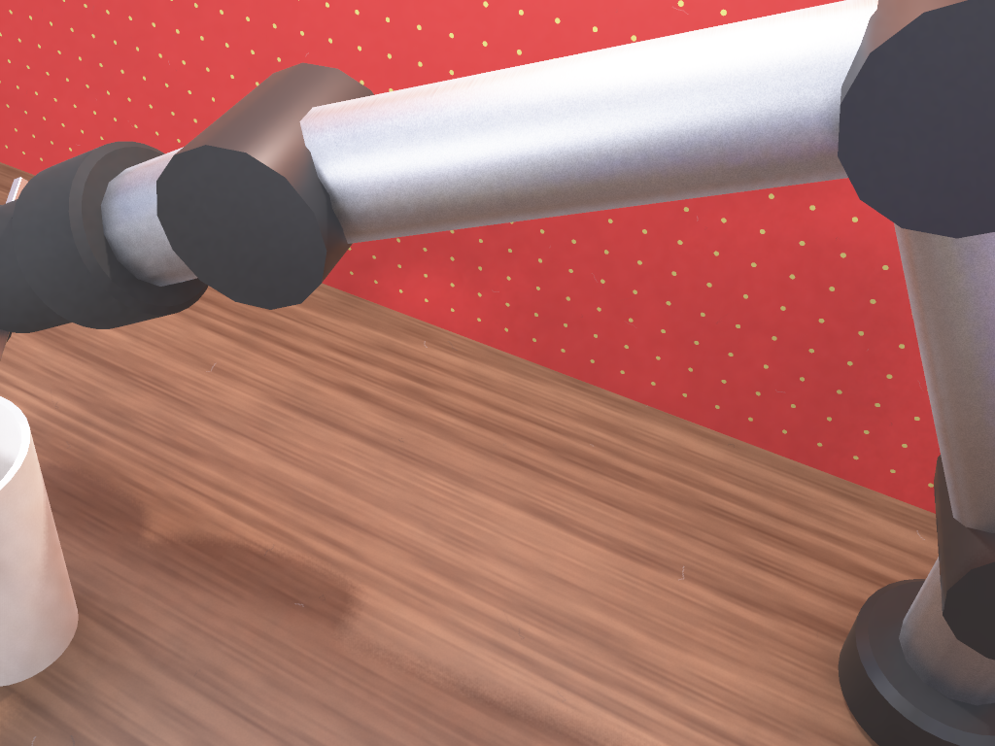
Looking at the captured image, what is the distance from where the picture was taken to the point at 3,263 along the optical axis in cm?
36.4

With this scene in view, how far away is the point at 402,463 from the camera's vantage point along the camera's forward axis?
1.641 feet

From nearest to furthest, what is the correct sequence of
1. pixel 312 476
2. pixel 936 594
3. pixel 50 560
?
pixel 936 594 → pixel 50 560 → pixel 312 476

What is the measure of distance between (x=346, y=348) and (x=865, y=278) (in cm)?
30.2

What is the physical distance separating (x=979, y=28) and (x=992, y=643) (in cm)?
22.0

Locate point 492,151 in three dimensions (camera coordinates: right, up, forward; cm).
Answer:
(-0.2, 6.5, 26.9)

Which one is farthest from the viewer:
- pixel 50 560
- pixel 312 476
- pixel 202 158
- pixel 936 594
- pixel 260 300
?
pixel 312 476

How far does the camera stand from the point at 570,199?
0.273 meters

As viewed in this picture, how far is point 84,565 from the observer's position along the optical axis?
1.456ft

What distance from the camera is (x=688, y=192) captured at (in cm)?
26.6

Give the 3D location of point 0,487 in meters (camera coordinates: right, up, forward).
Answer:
(-0.179, -0.041, 0.332)

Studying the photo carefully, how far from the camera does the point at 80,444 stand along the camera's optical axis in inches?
19.84

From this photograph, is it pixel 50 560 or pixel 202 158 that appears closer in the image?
pixel 202 158

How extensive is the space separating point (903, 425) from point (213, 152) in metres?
0.355

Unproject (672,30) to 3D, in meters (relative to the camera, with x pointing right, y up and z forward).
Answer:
(0.077, 0.150, 0.405)

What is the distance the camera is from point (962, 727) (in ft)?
1.172

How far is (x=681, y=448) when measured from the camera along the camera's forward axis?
515 mm

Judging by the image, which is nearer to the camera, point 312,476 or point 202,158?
point 202,158

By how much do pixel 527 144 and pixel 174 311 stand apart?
0.174 metres

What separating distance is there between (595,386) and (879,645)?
22.3cm

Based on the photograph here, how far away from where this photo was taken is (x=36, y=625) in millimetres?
383

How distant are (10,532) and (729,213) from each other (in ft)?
1.109
